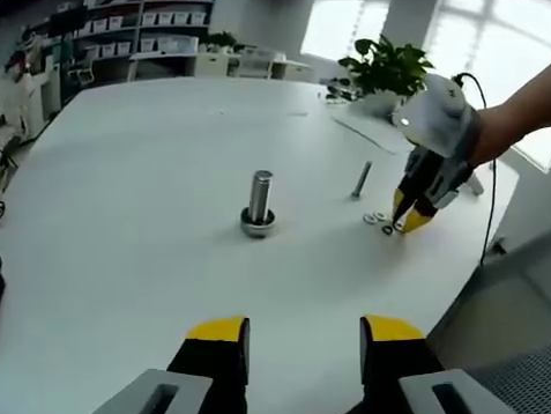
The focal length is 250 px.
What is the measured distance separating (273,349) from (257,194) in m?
0.143

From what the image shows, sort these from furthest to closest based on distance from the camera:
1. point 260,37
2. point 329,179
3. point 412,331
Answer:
point 260,37, point 329,179, point 412,331

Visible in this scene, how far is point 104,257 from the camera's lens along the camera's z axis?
0.658ft

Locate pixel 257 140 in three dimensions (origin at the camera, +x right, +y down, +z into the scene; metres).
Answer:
(-0.038, -0.130, 0.468)

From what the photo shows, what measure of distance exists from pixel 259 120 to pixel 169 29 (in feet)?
15.177

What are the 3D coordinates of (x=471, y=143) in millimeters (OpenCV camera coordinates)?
(206, -69, 191)

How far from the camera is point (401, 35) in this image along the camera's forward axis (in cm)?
202.6

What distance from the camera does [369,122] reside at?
771 mm

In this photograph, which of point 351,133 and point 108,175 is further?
point 351,133

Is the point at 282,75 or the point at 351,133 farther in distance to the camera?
the point at 282,75

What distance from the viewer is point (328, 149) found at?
1.621 ft

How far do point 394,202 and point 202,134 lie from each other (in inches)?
14.46

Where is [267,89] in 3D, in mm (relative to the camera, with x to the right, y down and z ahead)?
(-41, -474, 913)

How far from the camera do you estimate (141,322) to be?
0.162 m

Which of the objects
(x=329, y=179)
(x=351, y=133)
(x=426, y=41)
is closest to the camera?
(x=329, y=179)

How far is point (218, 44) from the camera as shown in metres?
2.625

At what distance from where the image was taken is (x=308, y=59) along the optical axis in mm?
3400

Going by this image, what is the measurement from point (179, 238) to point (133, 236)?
5.4 cm

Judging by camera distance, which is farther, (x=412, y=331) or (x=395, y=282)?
(x=395, y=282)

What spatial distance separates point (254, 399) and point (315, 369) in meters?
0.053

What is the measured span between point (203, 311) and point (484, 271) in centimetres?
38.2

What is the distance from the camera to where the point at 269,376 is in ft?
0.485

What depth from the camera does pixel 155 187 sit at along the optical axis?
0.986 feet
